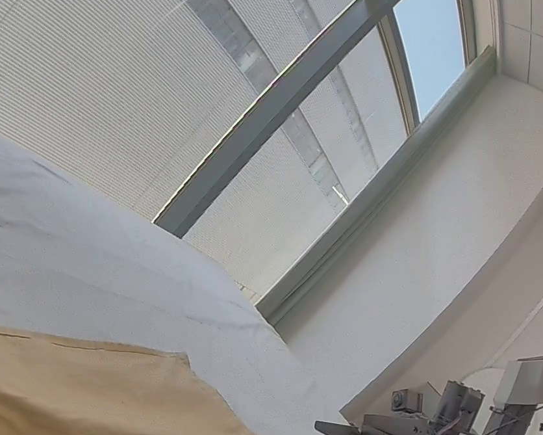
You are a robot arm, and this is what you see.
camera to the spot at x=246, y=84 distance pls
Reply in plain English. In this image, the depth of the spot at x=246, y=84 is roughly 1.510 m.
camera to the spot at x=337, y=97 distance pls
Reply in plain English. In this image, the depth of the spot at x=337, y=97 is roughly 1.819 m.
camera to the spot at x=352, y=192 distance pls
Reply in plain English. In this image, the depth of the spot at x=352, y=192 is roughly 2.313 m.
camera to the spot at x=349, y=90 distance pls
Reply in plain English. In this image, the depth of the spot at x=349, y=90 is roughly 1.852 m.
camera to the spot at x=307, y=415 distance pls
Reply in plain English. In this image, the depth of the spot at x=307, y=415 is roughly 0.833 m.
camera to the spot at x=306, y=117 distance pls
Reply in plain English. In this image, the depth of the spot at x=306, y=117 is roughly 1.745 m.
